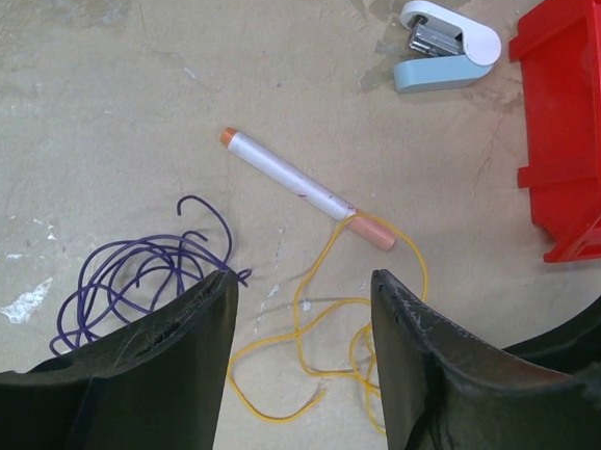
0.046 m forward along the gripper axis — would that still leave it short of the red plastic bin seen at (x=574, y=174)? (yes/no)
Yes
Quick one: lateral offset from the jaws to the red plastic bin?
0.150 m to the right
